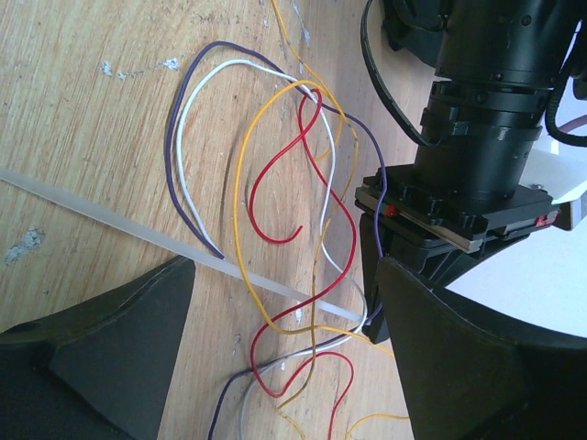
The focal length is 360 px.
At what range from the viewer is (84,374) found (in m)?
0.07

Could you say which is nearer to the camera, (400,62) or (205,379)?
(205,379)

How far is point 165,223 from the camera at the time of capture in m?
0.15

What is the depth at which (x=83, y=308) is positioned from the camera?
3.45 inches

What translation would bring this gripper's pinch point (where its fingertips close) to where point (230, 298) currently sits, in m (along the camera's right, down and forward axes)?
(-0.027, 0.021, 0.034)

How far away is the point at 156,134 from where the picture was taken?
141 millimetres

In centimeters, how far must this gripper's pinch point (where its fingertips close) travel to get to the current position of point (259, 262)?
5.5

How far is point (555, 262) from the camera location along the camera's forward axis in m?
0.58

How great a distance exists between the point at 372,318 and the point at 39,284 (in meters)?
0.17

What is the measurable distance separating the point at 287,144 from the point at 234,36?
6.8cm

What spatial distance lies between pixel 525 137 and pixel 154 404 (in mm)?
194

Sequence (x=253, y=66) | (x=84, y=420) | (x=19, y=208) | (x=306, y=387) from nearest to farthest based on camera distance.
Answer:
(x=84, y=420) < (x=19, y=208) < (x=253, y=66) < (x=306, y=387)

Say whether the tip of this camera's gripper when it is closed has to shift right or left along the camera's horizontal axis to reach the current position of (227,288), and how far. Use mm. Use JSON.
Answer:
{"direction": "left", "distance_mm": 28}

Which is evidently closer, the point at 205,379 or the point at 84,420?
the point at 84,420

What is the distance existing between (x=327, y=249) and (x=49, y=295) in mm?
195

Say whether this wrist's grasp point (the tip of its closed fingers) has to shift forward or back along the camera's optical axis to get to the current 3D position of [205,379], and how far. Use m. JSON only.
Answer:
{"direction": "forward", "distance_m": 0.020}

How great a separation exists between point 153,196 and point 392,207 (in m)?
0.12

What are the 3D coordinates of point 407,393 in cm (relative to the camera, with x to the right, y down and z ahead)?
(3.6, 5.5, 11.5)

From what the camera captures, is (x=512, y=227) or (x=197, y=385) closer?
(x=197, y=385)

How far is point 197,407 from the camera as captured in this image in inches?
6.50

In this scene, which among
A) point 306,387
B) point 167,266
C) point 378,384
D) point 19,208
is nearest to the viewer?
point 19,208

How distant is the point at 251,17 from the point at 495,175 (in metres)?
0.15

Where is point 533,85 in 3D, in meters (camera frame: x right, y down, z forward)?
(0.109, -0.063, 0.163)

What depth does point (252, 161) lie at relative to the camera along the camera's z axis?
0.633 feet

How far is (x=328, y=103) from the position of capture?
26.6cm

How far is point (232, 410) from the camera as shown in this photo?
0.19 meters

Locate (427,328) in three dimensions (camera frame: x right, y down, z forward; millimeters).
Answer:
(36, 29, 99)
